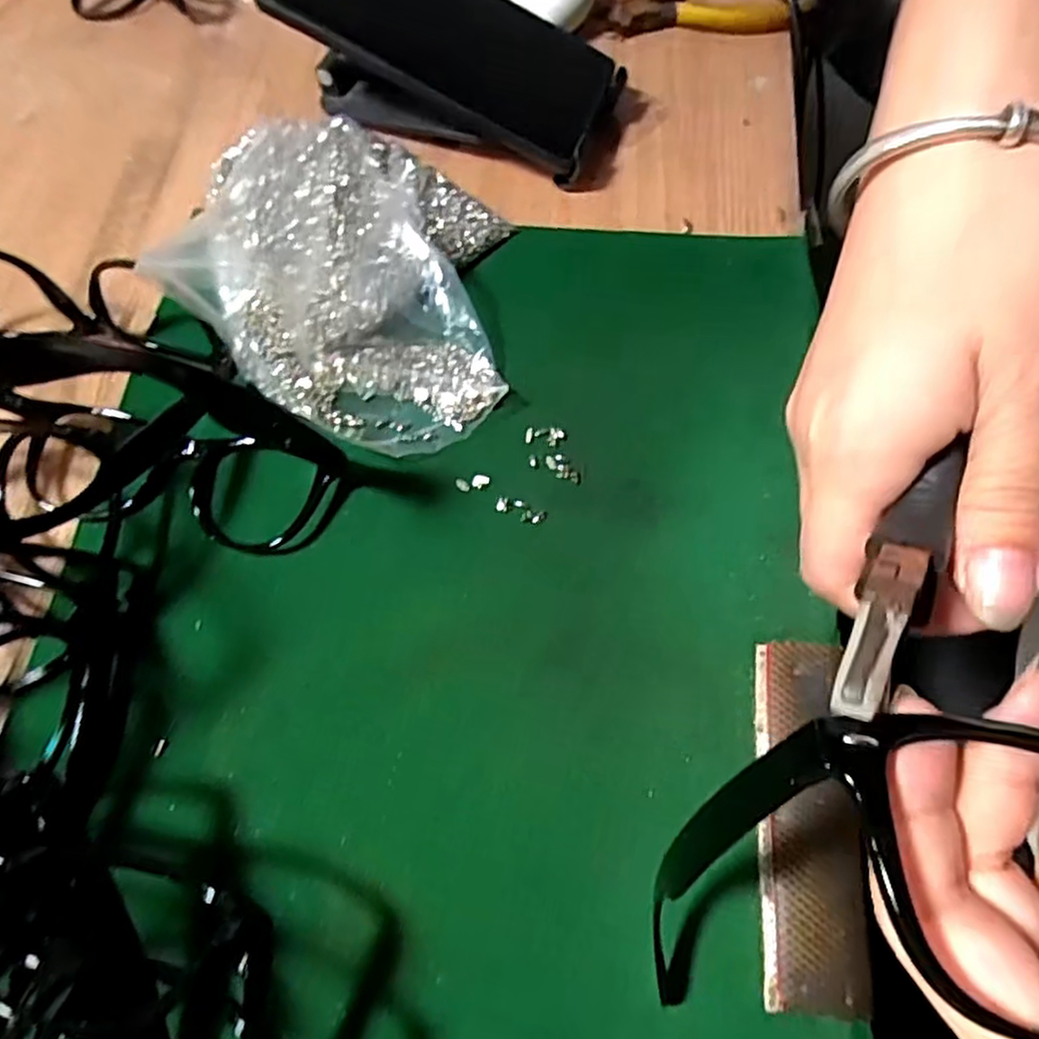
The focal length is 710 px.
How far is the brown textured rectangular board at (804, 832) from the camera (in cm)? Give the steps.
Opposite edges: (802, 641), (818, 1016)
Real span ≈ 13.0 cm
Span in the image = √((818 − 802)² + (1016 − 641)²) = 375 px
Distance = focal length × real span / span in the image = 710 × 13.0 / 375 = 24.6 cm
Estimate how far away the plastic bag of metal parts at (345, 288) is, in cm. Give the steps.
Opposite edges: (212, 167), (506, 394)
Real span ≈ 17.0 cm
Span in the image = √((506 − 212)² + (394 − 167)²) = 371 px
Distance = focal length × real span / span in the image = 710 × 17.0 / 371 = 32.5 cm
